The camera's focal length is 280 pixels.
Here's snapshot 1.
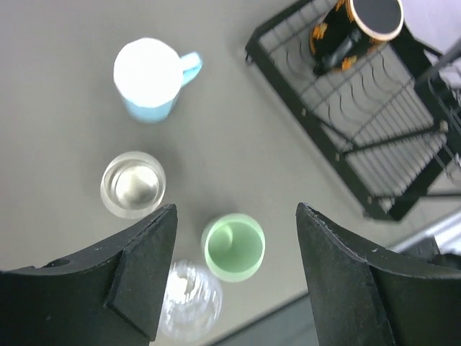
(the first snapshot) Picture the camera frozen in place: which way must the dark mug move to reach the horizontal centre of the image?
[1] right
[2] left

2

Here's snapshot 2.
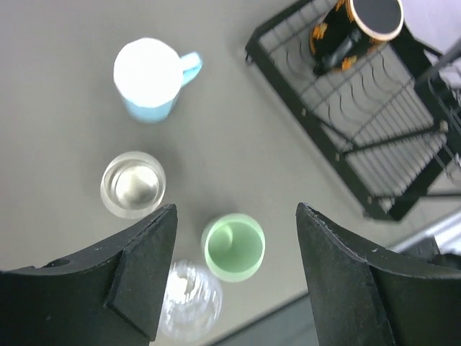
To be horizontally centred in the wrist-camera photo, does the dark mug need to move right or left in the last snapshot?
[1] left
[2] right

1

